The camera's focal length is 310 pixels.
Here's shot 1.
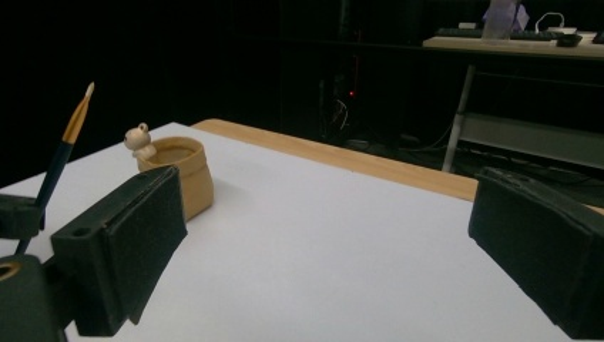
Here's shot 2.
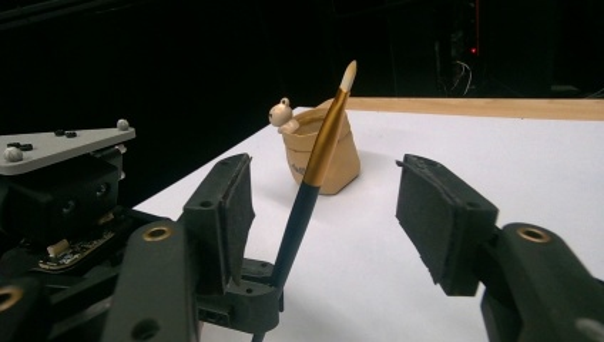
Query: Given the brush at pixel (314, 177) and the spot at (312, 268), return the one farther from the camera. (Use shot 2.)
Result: The spot at (312, 268).
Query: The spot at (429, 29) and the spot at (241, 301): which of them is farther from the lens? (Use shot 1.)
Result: The spot at (429, 29).
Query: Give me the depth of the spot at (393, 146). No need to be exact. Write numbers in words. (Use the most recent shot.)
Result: Thirty-nine centimetres.
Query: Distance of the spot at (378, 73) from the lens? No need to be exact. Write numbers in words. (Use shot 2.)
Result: One hundred forty-two centimetres.
